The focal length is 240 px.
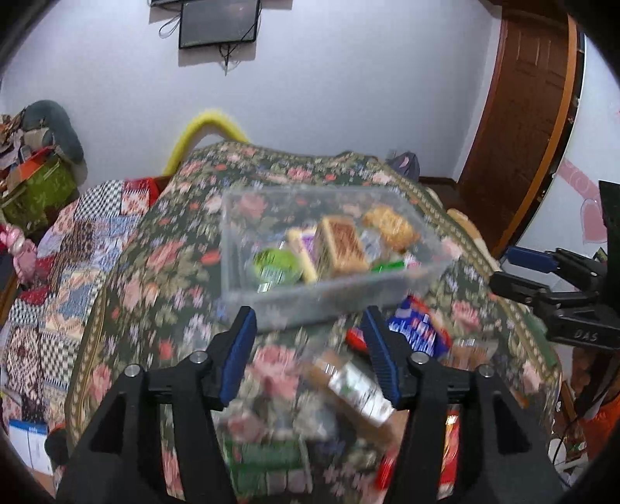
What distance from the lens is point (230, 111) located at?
3.636 feet

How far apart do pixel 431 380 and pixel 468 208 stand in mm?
2268

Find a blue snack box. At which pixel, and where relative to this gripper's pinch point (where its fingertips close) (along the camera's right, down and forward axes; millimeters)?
(417,330), offset (99, 39, 67)

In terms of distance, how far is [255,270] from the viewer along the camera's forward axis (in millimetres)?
239

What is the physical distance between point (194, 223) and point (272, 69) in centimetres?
115.0

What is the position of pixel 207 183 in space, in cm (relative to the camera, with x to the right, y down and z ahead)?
(-20.4, -13.2, 42.5)

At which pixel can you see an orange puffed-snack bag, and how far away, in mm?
[390, 227], 300 mm

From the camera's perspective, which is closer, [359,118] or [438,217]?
[438,217]

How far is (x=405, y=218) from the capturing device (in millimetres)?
322

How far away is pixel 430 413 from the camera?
0.05m

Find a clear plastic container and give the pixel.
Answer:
[240,233]

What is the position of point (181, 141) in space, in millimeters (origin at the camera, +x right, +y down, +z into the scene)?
(-730, -616, 1107)

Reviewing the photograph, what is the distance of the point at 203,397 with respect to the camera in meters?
0.06

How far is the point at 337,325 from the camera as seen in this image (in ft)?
0.82

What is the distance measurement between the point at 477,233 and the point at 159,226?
2.137ft

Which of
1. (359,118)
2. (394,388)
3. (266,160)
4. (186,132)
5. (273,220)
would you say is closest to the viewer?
(394,388)

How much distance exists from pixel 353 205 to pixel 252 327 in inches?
10.87

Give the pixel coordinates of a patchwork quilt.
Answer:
(78, 248)

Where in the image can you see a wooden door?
(519, 116)

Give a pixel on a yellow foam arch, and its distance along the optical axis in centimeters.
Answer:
(186, 137), 110.2 centimeters

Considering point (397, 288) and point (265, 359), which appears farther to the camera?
point (397, 288)

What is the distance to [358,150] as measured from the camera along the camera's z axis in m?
1.54

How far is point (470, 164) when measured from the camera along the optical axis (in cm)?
172.0
